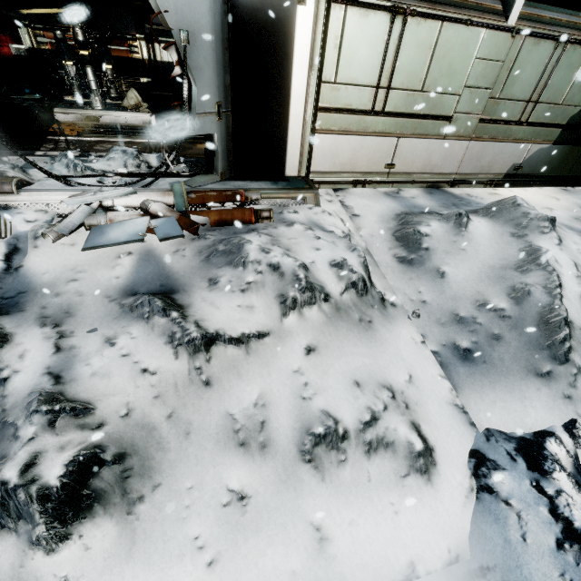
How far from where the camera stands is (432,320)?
4.07 m

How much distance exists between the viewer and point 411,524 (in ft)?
8.19

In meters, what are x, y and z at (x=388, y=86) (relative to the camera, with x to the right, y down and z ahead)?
(1.79, -3.70, 5.28)

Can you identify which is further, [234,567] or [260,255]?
[260,255]

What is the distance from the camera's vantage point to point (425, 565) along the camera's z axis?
7.77 ft

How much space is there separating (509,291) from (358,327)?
2.39m

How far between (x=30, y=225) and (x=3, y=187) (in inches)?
27.8

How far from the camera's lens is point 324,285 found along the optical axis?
3453mm

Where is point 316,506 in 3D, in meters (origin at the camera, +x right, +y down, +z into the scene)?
(0.22, 1.81, 2.43)

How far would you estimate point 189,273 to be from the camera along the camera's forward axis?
3600 millimetres

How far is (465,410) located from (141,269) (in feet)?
14.0

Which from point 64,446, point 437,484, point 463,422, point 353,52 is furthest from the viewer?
point 353,52

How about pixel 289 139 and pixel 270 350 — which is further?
pixel 289 139

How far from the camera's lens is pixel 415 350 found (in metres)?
3.69

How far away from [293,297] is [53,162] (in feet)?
17.8

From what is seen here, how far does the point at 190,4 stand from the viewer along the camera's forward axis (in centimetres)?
373

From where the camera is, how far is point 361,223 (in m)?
5.48

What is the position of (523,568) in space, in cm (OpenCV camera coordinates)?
(185, 221, 231)

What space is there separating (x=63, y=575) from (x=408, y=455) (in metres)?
2.76

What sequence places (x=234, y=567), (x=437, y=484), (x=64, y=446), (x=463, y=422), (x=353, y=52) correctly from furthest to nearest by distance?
(x=353, y=52), (x=463, y=422), (x=437, y=484), (x=234, y=567), (x=64, y=446)

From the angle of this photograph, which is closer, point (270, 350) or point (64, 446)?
point (64, 446)

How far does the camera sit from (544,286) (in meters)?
4.00

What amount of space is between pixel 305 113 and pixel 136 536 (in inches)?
242
